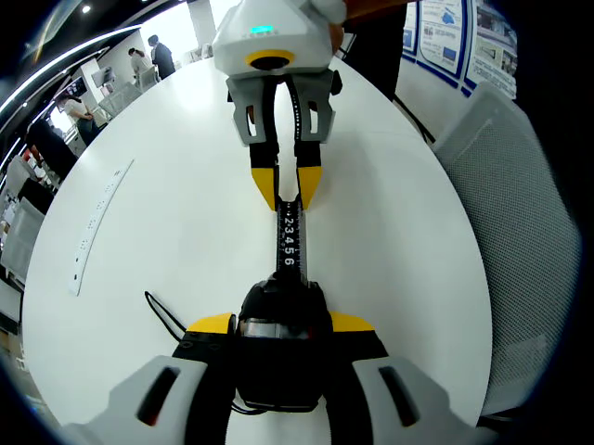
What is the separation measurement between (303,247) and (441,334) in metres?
0.169

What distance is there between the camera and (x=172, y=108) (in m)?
0.425

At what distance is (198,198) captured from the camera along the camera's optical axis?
224mm

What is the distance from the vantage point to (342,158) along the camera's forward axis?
0.248 metres

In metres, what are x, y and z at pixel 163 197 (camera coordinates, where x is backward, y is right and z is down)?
(-0.231, -0.178, -0.037)

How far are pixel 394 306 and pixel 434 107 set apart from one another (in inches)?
69.41

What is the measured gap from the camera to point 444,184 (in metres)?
0.219

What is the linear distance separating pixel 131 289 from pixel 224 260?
0.130 meters

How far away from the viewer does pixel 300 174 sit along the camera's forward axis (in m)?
0.171

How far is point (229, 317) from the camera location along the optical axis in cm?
10.0

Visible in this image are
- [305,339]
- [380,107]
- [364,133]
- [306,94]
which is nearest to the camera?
[305,339]

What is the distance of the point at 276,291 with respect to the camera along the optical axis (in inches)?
4.06

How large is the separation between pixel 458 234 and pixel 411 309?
0.400 feet

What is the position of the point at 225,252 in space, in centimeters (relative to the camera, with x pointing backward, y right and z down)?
(-18.5, -6.5, 2.8)

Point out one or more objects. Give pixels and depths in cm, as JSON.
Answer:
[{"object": "black tape measure", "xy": [280, 352], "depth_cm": 7.1}]

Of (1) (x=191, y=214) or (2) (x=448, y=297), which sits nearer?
(2) (x=448, y=297)

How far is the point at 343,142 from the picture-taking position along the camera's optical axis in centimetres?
26.7

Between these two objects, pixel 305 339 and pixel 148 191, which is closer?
pixel 305 339
